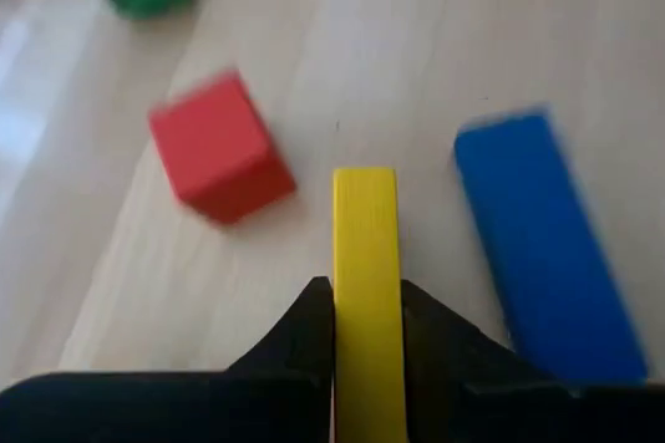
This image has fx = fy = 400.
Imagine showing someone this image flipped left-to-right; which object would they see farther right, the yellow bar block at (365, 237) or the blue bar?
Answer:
the yellow bar block
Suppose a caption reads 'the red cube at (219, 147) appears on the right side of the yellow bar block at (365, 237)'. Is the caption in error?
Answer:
yes
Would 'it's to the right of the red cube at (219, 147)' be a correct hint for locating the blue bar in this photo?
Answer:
yes
